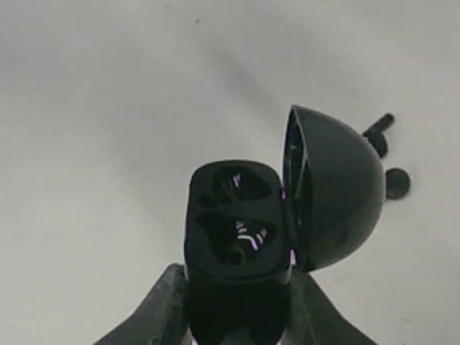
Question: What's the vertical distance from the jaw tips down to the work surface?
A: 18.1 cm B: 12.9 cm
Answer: B

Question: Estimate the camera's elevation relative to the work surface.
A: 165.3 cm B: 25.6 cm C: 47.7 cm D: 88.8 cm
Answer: B

